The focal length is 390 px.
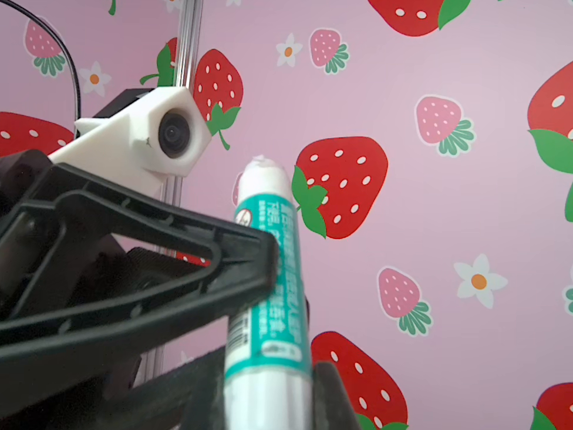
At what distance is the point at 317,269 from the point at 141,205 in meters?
0.589

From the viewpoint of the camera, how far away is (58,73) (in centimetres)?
67.8

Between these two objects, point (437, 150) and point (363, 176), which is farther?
point (363, 176)

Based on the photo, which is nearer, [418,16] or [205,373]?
[205,373]

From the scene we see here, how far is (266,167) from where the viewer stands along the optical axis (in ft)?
0.412

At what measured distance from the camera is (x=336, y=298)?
666 millimetres

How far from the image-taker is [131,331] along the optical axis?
8.9 centimetres

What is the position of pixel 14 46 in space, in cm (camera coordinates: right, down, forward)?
(-46.1, -26.7, 61.8)

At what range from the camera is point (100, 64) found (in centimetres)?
73.5

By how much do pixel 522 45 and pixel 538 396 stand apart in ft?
1.293

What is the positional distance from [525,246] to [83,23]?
0.794 meters

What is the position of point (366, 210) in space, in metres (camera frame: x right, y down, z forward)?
(0.124, -0.011, 0.631)

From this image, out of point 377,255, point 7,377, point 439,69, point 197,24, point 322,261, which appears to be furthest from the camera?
point 197,24

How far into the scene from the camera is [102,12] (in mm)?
718

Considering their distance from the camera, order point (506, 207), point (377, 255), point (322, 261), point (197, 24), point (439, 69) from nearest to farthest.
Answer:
point (506, 207)
point (439, 69)
point (377, 255)
point (322, 261)
point (197, 24)

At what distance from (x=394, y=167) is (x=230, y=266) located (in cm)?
54.3

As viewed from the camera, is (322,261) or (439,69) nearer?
(439,69)

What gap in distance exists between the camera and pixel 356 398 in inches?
25.38

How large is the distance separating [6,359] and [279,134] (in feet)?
2.224

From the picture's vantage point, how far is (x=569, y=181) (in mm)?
473

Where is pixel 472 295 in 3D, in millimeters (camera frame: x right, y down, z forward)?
(240, 94, 541)

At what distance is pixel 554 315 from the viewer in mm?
487

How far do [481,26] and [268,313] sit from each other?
1.871 ft
